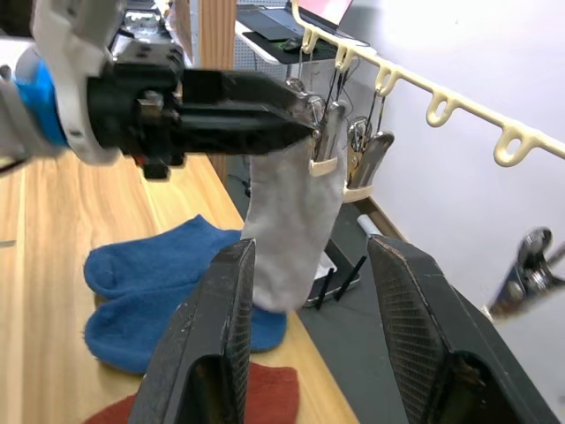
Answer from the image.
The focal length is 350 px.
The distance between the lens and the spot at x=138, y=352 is 0.275 m.
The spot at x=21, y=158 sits 0.184 m from the camera.
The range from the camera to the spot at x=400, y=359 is 0.079 m.
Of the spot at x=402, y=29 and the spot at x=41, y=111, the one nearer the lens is the spot at x=41, y=111.
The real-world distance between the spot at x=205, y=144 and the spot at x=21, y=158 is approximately 0.104 m.
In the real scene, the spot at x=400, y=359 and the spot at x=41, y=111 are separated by 0.186 m, point to point.
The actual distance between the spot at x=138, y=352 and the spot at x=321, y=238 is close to 0.175 m.
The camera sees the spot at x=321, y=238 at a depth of 0.266 m.
